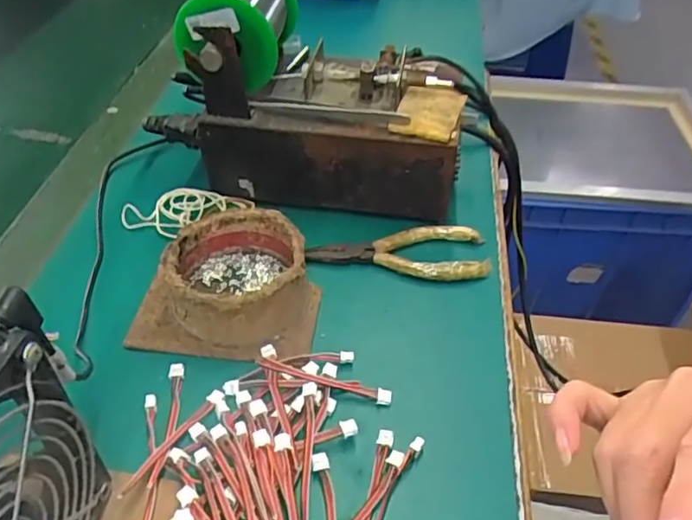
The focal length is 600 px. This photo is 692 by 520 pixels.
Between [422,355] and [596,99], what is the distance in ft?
4.066

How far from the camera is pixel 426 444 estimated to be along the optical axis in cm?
31.4

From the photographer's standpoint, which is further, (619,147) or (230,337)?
(619,147)

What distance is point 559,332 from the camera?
1.024 m

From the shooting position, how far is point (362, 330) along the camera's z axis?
0.367 m

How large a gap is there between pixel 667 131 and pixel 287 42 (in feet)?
3.843

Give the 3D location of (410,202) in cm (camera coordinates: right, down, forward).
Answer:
(4.6, -4.1, 42.7)

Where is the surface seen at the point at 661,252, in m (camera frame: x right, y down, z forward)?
(0.601, -0.015, 1.145)

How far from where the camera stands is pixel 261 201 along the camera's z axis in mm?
449

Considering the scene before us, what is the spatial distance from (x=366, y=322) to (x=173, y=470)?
0.460 feet

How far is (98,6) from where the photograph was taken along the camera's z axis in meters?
0.983

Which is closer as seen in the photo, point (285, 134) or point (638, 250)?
point (285, 134)

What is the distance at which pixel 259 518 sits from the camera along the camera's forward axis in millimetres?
278

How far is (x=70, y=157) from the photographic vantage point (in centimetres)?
48.7

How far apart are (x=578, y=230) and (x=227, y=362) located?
92.0cm

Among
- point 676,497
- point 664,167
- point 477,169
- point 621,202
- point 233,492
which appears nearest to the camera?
point 676,497

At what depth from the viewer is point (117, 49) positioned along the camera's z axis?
105.8 cm

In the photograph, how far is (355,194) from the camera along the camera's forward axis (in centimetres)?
42.9

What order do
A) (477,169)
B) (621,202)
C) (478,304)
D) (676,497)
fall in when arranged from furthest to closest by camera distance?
(621,202), (477,169), (478,304), (676,497)

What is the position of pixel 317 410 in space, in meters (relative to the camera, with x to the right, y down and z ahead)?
(-0.016, 0.082, 0.325)

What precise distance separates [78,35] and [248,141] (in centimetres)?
83.0

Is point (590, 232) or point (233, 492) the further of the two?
point (590, 232)

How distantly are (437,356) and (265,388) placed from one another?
10.5 centimetres
